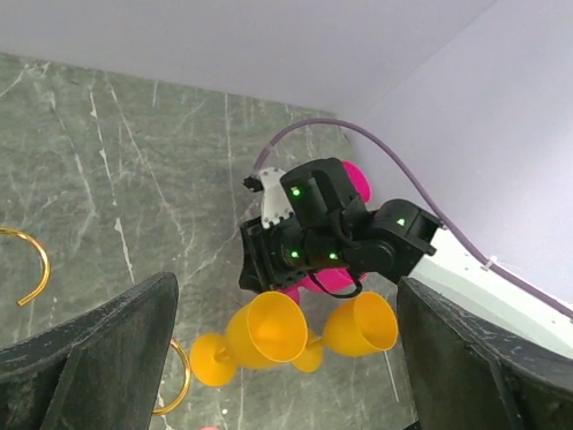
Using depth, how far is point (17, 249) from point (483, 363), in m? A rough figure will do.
0.58 metres

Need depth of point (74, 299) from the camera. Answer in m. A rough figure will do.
The depth is 0.56 metres.

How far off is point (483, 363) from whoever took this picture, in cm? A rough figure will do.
Maybe 9 centimetres.

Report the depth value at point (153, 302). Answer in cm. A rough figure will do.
It's 13 centimetres away.

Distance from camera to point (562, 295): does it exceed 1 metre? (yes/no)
no

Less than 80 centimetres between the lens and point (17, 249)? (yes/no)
yes

